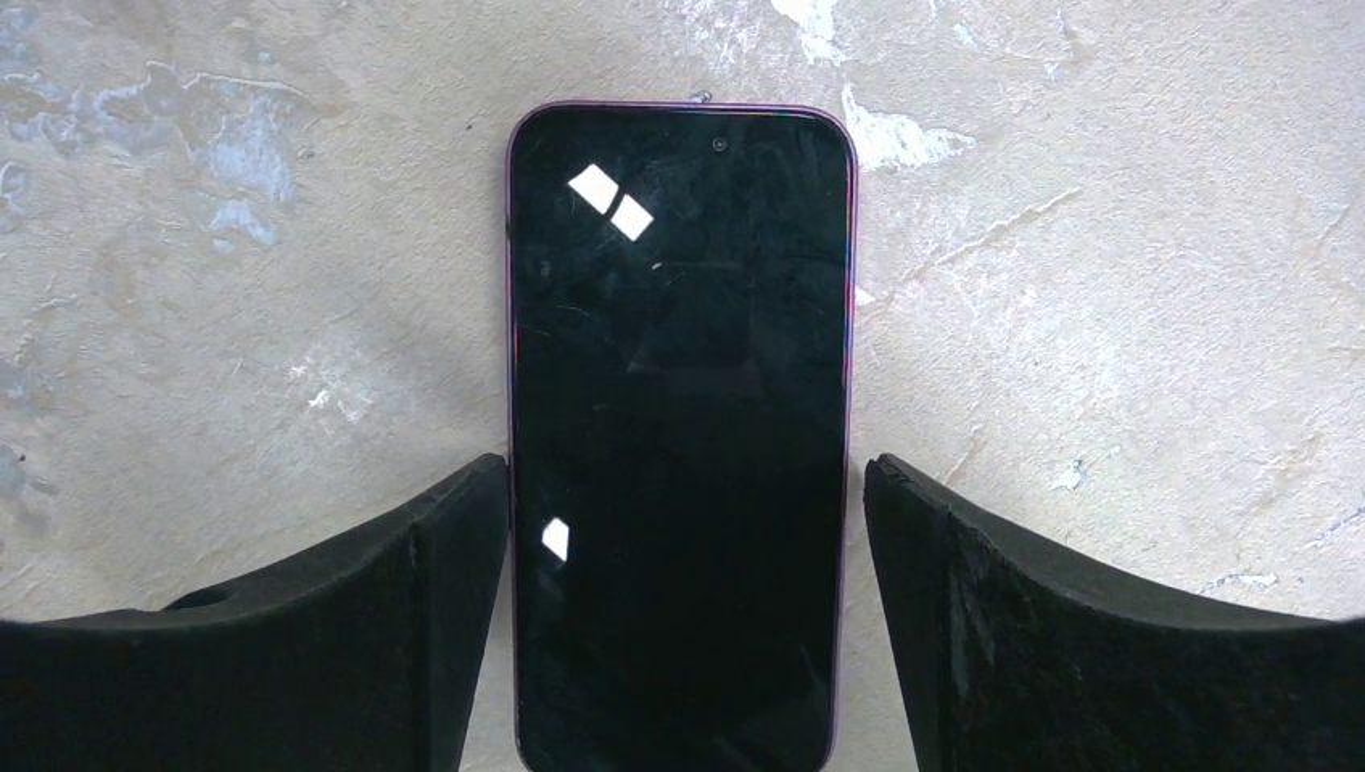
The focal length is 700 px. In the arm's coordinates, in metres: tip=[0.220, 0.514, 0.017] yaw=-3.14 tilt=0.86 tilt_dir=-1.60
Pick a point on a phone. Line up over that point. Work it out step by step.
Phone: pixel (680, 201)
Where the gripper would land: (687, 468)
Error right in the image ≈ -0.002 m
Error up in the image ≈ 0.056 m
Image right, in the arm's axes = (cos(yaw), sin(yaw)) = (cos(-3.14), sin(-3.14)) = (-1.000, -0.002)
Image up, in the arm's axes = (-sin(yaw), cos(yaw)) = (0.002, -1.000)
Move = error right × image right + error up × image up = -0.002 × (-1.000, -0.002) + 0.056 × (0.002, -1.000) = (0.002, -0.056) m
New position = tip + move = (0.220, 0.514) + (0.002, -0.056) = (0.222, 0.458) m
Distance to move = √(0.002² + (-0.056)²) = 0.056 m
Lined up before the move (within 0.02 m)? 0.056 ≥ 0.02, so no
